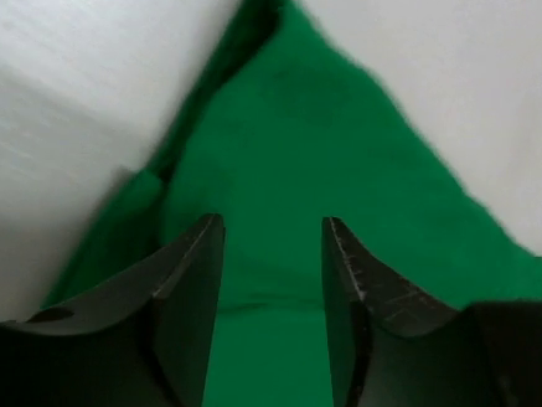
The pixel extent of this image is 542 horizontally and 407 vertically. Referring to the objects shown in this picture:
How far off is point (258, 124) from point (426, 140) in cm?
13.1

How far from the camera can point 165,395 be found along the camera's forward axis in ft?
0.288

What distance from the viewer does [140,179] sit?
157 mm

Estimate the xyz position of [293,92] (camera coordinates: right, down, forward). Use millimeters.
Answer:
(9, -44, 191)

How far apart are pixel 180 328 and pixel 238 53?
104 mm

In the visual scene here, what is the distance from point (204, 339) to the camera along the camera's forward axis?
0.402 ft

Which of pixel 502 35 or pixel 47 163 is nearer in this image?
pixel 47 163

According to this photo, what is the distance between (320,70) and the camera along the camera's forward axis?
195 mm

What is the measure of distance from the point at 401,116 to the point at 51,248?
0.175 m

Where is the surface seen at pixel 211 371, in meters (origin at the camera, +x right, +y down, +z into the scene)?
(-0.026, 0.074, 0.221)

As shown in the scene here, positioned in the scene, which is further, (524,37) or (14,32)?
(524,37)

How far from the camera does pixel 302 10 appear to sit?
0.177 meters

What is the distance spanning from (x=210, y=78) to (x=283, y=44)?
0.106ft

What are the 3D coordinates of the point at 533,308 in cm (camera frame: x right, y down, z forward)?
(1.8, 0.7, 3.4)

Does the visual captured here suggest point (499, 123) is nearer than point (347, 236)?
No

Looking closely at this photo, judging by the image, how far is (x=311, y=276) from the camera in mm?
242

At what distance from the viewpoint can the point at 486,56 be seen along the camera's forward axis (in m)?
0.294

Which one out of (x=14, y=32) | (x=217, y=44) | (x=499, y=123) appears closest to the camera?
(x=14, y=32)

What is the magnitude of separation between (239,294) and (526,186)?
33.1 cm

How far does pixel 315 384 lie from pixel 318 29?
19.4 centimetres

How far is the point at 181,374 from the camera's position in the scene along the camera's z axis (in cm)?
9.9

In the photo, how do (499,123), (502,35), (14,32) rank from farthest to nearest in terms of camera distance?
(499,123)
(502,35)
(14,32)

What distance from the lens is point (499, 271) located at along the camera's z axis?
1.418 feet
